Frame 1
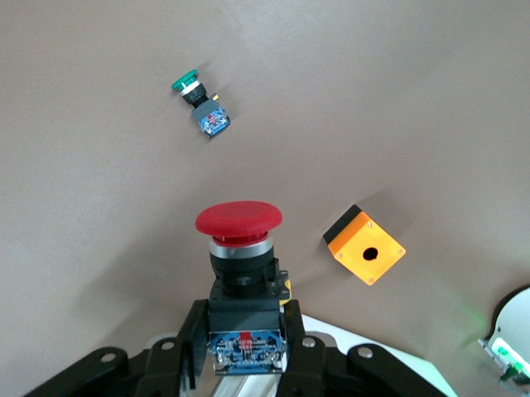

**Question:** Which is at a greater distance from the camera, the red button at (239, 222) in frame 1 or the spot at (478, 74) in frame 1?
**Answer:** The spot at (478, 74) in frame 1.

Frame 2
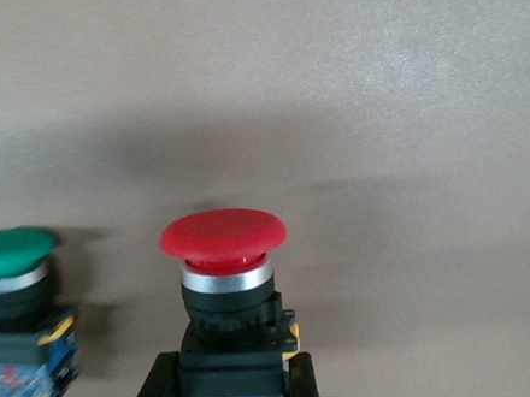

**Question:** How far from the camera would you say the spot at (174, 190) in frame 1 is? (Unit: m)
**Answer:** 0.452 metres.

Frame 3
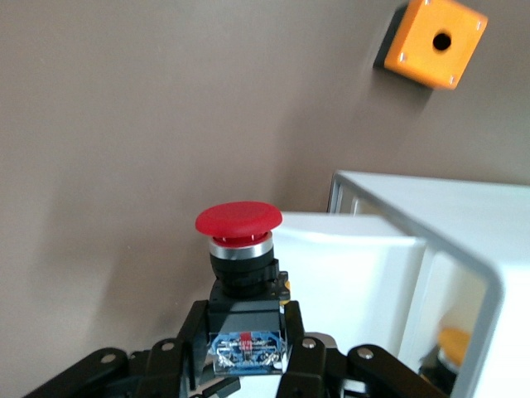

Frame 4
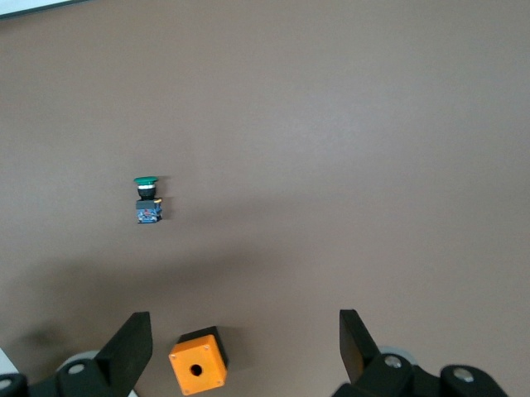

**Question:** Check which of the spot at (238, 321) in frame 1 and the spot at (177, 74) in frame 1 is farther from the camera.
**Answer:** The spot at (177, 74) in frame 1.

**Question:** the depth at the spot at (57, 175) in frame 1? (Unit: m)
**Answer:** 0.430 metres.

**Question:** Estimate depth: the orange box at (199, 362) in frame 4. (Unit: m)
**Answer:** 0.531 metres.

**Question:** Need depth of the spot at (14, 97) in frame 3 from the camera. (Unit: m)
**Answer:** 0.366 metres.

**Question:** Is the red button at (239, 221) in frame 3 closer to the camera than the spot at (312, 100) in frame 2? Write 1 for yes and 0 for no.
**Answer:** 1

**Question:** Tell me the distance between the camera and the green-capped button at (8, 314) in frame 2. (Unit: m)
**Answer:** 0.198 metres.

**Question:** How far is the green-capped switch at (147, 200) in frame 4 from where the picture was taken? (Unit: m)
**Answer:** 0.547 metres.

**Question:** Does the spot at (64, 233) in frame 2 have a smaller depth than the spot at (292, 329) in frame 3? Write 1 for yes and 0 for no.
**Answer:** 0

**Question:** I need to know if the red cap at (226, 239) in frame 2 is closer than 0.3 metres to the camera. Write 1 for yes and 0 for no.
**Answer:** 1

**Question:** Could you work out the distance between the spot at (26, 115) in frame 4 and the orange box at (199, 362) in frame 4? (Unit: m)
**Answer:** 0.523 metres.

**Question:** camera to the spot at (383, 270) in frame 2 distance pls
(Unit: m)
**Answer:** 0.210 metres.

